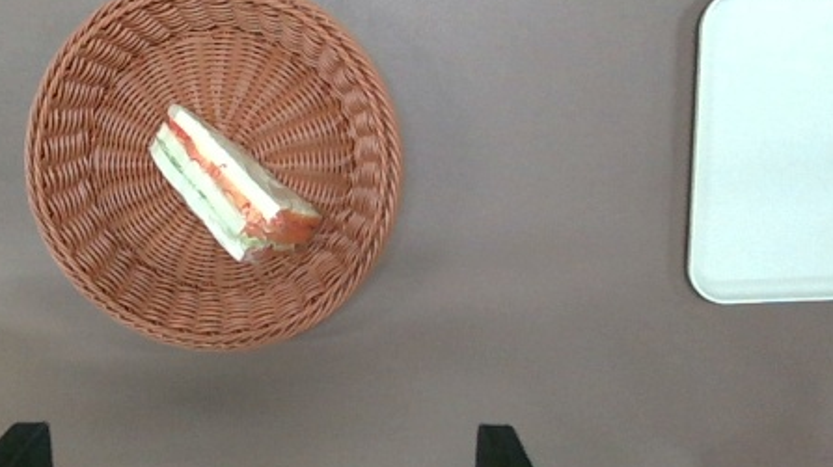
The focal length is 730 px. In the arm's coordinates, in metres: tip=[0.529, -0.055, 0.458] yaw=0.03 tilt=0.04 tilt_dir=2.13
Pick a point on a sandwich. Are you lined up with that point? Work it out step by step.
Sandwich: pixel (232, 185)
Where the gripper would land: (318, 199)
Gap right in the picture ≈ -0.059 m
Gap up in the picture ≈ 0.023 m
Picture right, in the arm's axes = (cos(yaw), sin(yaw)) = (cos(0.03), sin(0.03)) = (1.000, 0.030)
Picture up, in the arm's axes = (-sin(yaw), cos(yaw)) = (-0.030, 1.000)
Move = gap right × picture right + gap up × picture up = -0.059 × (1.000, 0.030) + 0.023 × (-0.030, 1.000) = (-0.060, 0.021) m
Goal = tip + move = (0.529, -0.055) + (-0.060, 0.021) = (0.469, -0.034) m
Length of the move = √((-0.060)² + 0.021²) = 0.064 m
Lined up (within 0.02 m)? 0.064 ≥ 0.02, so no
